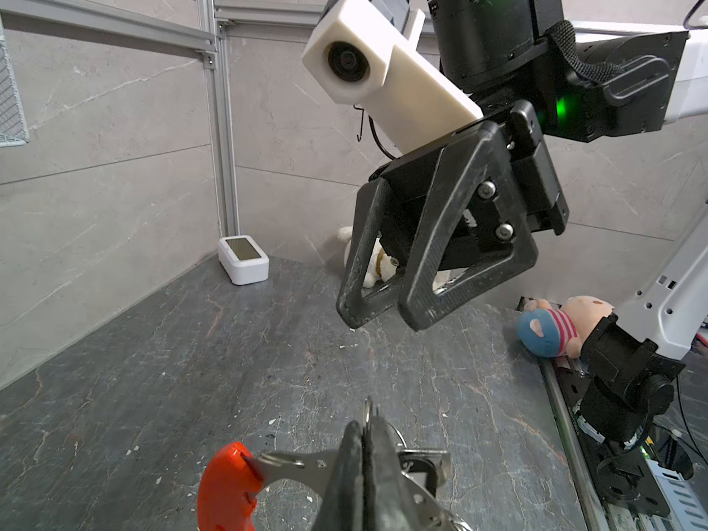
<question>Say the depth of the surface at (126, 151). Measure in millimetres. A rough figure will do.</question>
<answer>About 560 millimeters from the camera.</answer>
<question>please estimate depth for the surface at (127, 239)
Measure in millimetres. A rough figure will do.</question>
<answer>I'd estimate 590 millimeters.</answer>
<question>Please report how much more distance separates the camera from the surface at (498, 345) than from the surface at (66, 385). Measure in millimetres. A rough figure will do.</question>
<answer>It's 135 millimeters farther away.</answer>
